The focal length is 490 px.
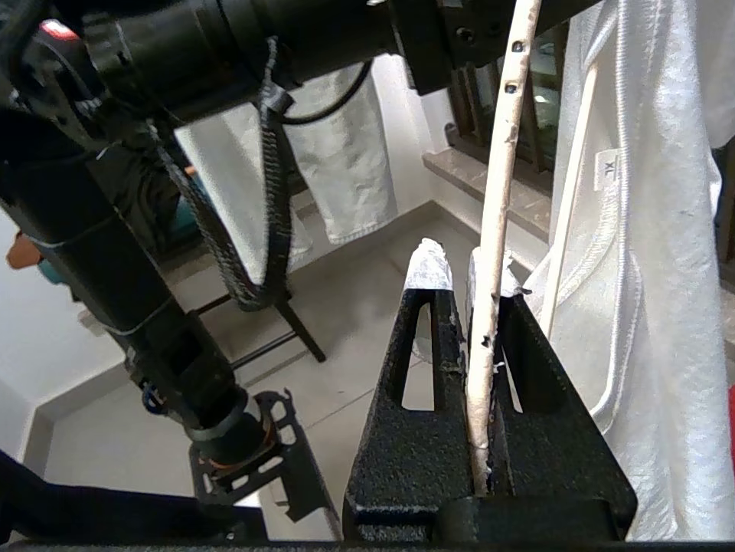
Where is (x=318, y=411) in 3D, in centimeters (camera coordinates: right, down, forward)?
(-12.8, 35.7, 133.2)

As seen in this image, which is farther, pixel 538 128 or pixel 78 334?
pixel 78 334

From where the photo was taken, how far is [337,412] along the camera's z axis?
130.6 centimetres

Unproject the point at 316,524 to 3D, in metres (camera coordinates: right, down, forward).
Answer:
(-0.055, 0.271, 0.548)

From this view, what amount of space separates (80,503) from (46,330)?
1.494m

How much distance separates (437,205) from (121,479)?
4.347ft

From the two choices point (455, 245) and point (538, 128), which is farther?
point (455, 245)

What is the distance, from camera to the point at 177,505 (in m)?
0.297

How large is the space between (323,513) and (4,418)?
1358 millimetres

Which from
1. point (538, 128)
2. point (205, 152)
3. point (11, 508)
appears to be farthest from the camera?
point (538, 128)

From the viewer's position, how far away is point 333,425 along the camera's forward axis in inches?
50.34

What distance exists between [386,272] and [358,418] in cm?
58.2

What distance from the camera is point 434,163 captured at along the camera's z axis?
168.7 centimetres

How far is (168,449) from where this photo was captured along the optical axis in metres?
1.426

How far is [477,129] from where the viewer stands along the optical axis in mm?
1533

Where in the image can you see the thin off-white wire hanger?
(494, 231)

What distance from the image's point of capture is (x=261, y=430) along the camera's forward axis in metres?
0.659

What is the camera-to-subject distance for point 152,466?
1393 millimetres
